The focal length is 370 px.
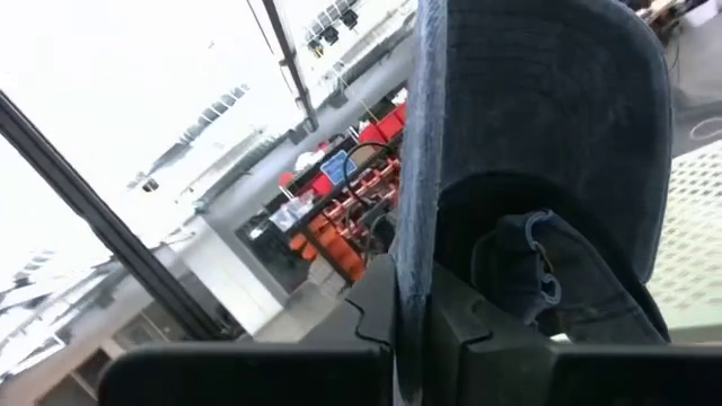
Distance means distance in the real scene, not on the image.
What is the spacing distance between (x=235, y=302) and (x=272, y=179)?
162.8cm

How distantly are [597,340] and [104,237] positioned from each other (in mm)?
678

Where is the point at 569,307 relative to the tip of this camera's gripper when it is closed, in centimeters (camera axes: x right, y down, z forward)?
(7.2, 2.2, 3.4)

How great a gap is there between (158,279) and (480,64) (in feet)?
2.06

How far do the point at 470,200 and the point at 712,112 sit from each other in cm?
310.2

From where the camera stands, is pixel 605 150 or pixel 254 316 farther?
pixel 254 316

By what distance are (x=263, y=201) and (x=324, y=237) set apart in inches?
82.57

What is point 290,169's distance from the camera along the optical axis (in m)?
4.66

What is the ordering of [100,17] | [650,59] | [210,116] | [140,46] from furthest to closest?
[210,116], [140,46], [100,17], [650,59]

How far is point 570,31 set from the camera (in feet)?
0.48

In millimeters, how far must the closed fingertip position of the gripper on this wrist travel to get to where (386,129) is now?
2298

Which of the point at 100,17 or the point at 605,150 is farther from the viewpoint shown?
the point at 100,17

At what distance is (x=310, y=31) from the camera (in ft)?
13.21

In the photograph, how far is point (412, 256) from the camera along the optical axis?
7.9 centimetres

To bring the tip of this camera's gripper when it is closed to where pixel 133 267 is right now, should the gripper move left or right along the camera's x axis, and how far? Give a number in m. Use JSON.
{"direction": "left", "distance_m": 0.390}

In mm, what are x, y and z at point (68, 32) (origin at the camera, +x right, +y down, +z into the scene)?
(-1996, -1174, 2428)

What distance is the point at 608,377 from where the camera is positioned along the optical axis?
3.5cm

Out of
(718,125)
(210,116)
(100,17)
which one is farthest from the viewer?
(210,116)

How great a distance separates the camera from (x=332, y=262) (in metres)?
2.82

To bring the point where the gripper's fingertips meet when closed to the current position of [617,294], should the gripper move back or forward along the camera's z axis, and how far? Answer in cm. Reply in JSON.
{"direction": "forward", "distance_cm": 2.9}

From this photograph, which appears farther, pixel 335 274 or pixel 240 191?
pixel 240 191

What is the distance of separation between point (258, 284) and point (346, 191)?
283.6 centimetres

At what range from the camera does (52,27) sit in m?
2.33

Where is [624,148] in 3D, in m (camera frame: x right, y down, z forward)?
(0.112, -0.024, 0.153)

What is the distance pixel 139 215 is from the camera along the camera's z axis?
4.12 m

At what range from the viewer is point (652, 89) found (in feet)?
0.47

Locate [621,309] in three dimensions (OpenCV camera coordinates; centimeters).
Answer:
(9.9, 4.0, 13.8)
